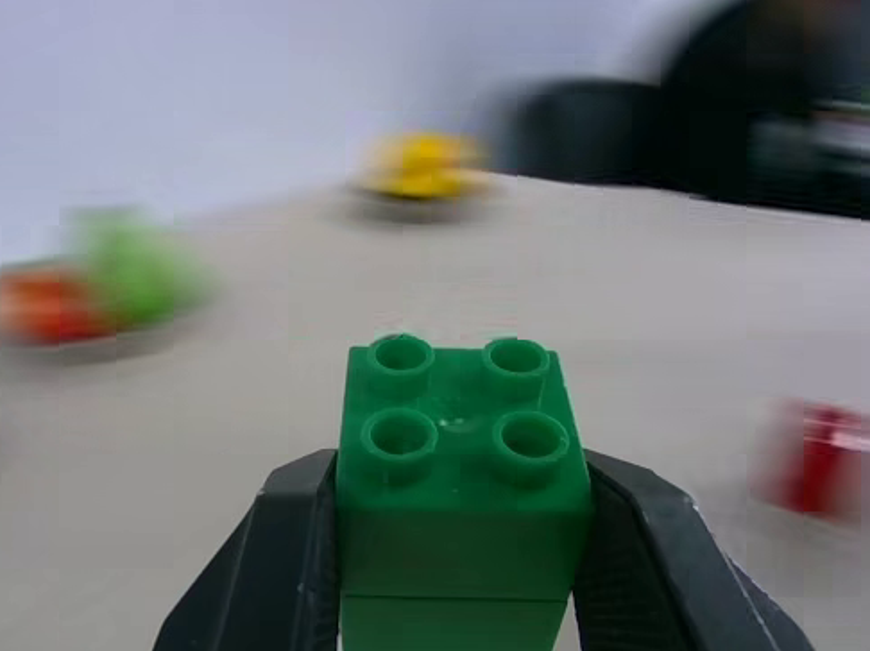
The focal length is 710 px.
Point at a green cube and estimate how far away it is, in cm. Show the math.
Location: (460, 507)
Opposite edges: (336, 497), (592, 504)
Size in the image = √((592 - 336)² + (504 - 497)²) = 256 px
True size ≈ 3.1 cm
Distance from the camera = focal length × true size / size in the image = 710 × 3.1 / 256 = 8.6 cm
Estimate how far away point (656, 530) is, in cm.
7.1
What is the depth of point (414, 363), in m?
0.102
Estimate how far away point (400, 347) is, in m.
0.101
